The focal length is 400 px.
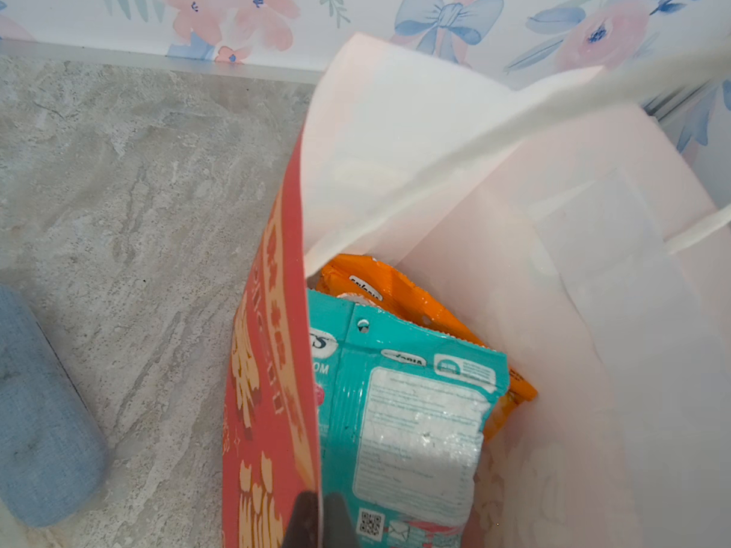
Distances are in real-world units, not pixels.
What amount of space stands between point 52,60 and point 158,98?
104 mm

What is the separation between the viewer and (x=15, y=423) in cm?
22.7

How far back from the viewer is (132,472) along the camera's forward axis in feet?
0.884

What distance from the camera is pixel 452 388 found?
0.187 meters

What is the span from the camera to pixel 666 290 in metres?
0.163

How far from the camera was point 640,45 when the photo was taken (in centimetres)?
67.4

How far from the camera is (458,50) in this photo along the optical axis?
578mm

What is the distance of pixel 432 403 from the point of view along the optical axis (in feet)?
0.600

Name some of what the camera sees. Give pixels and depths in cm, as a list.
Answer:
- blue case (12, 405): 23.0 cm
- bagged teal packet (408, 431): 18.1 cm
- orange packet (389, 291): 24.2 cm

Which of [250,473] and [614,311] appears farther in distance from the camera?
[614,311]

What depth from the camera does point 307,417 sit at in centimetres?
8.2

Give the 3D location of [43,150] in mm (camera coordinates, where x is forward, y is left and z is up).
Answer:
(337, 291, 104)

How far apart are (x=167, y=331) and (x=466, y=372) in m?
0.242

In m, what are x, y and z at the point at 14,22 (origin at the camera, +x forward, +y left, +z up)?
(0.375, 0.354, 0.237)

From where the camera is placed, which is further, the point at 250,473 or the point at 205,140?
the point at 205,140

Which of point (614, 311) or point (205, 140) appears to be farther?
point (205, 140)

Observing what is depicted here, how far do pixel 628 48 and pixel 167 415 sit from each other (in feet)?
2.608

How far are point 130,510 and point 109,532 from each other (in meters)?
0.016
